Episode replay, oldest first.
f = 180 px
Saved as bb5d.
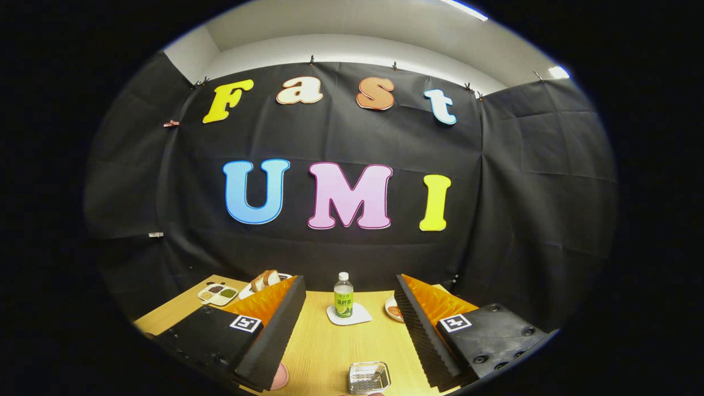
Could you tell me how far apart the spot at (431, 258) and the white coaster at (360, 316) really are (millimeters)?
roughly 480 mm
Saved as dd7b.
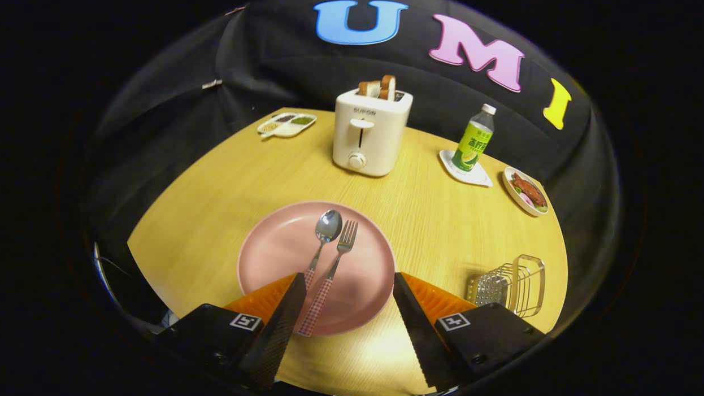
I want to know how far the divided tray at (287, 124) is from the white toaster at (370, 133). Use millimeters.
roughly 332 mm
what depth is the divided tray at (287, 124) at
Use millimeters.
Depth: 495 mm.
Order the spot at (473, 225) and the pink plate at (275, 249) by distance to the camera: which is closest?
Closer: the pink plate at (275, 249)
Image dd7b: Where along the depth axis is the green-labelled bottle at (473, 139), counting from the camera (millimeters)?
It's roughly 328 mm from the lens.
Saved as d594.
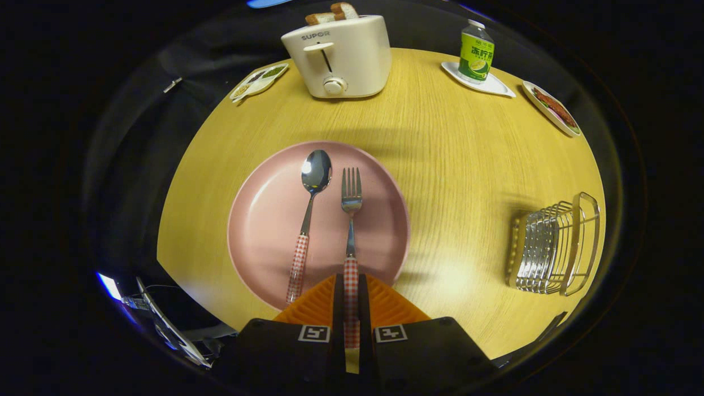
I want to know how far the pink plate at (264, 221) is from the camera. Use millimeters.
It's about 200 mm away.
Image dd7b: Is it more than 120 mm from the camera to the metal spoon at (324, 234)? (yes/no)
Yes
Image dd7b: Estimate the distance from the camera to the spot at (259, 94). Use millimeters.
634 mm.
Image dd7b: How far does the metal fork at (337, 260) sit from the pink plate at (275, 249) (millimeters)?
That's roughly 85 mm.
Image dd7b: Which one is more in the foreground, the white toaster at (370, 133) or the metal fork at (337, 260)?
Should be the metal fork.
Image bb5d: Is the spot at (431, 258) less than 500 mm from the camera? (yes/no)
No
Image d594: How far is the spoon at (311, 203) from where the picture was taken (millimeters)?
Looks like 196 mm.
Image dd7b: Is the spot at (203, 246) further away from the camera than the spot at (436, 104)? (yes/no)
No
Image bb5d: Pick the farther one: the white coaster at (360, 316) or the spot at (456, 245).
That would be the spot at (456, 245).
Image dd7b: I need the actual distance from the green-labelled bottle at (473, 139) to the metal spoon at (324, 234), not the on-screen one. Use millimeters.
About 381 mm apart.
